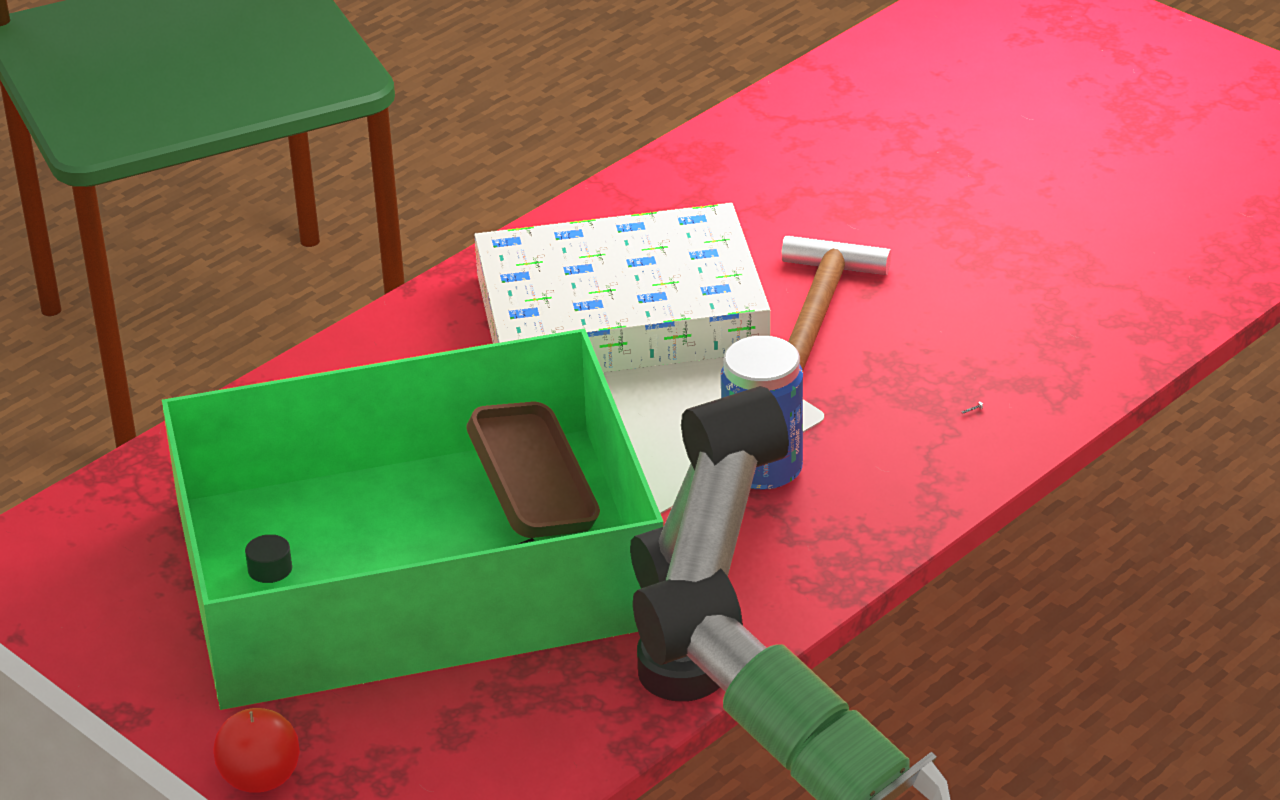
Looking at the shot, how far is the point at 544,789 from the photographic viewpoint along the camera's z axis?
255.9 cm

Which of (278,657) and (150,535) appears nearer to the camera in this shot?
(278,657)

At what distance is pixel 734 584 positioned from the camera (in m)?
2.763

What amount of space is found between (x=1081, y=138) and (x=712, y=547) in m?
1.176

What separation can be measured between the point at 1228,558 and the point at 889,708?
1.644 ft

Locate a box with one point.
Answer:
(627, 285)

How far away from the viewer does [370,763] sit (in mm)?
2591

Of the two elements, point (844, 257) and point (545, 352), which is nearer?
point (545, 352)

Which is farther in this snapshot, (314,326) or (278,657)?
(314,326)

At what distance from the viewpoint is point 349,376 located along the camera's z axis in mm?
2840

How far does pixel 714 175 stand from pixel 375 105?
64.8cm

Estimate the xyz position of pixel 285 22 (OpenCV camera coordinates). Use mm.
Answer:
(-457, -487, 3941)

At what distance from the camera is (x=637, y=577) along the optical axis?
2.603 m

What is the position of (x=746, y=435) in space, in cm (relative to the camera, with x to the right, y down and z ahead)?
(8.2, 2.7, 235.6)

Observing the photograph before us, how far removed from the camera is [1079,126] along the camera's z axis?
3.366 m

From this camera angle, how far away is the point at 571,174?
448.2cm

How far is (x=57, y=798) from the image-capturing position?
8.363ft

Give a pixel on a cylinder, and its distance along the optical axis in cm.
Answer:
(268, 558), 276.5 cm

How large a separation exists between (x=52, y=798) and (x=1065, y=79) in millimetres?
1490
